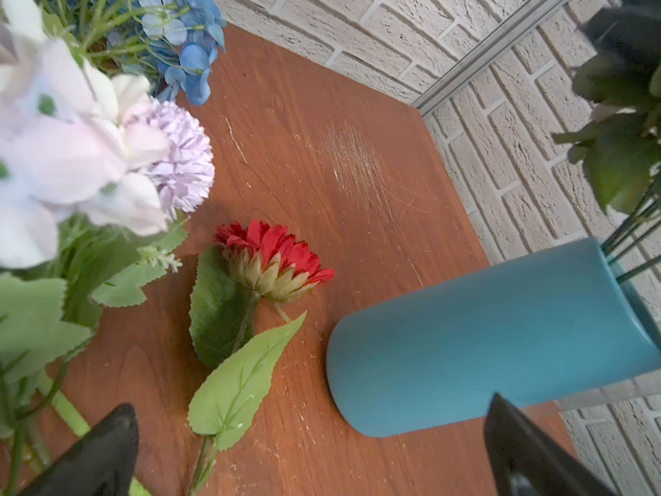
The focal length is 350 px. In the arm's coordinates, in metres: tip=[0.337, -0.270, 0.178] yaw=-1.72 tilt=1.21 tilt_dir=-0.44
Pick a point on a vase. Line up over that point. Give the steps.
Vase: pixel (489, 341)
Spot straight below the gripper: (131, 468)
Offset right in the image ≈ 0.154 m
Offset up in the image ≈ 0.057 m
Image right, in the arm's axes = (cos(yaw), sin(yaw)) = (cos(-1.72), sin(-1.72)) = (-0.149, -0.989)
Image up, in the arm's axes = (-sin(yaw), cos(yaw)) = (0.989, -0.149)
Move = offset right * image right + offset up * image up = 0.154 * (-0.149, -0.989) + 0.057 * (0.989, -0.149) = (0.033, -0.161) m
New position = tip + move = (0.337, -0.270) + (0.033, -0.161) = (0.370, -0.431) m
Distance to move = sqrt(0.033^2 + (-0.161)^2) = 0.164 m
Lined up before the move (within 0.02 m)? 0.164 >= 0.02, so no
